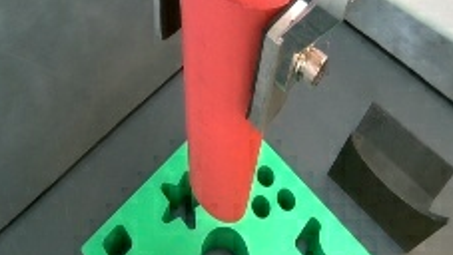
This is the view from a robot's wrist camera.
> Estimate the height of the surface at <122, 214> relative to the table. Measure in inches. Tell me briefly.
It's 1.9 in up.
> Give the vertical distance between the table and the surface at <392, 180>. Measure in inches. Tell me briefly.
It's 1.9 in up.
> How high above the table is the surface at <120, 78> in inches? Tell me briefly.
Its height is 1.4 in.
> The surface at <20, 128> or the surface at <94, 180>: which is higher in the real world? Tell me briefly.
The surface at <20, 128> is higher.
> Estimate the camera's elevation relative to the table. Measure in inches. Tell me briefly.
The camera is at 15.0 in.
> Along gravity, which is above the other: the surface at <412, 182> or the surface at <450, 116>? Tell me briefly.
The surface at <412, 182> is higher.
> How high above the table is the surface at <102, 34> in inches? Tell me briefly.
It's 3.0 in up.
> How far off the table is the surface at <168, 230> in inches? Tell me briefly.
Its height is 1.9 in.
